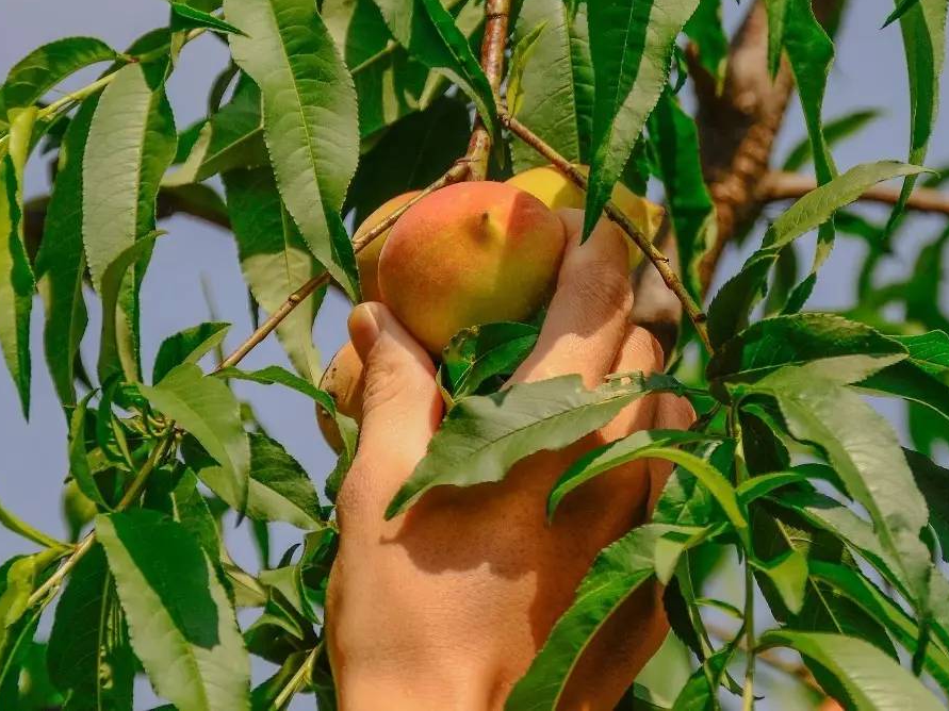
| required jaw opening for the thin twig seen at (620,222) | 0.4 cm |
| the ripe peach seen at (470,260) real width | 6.2 cm |
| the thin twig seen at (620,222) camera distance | 79.6 cm |
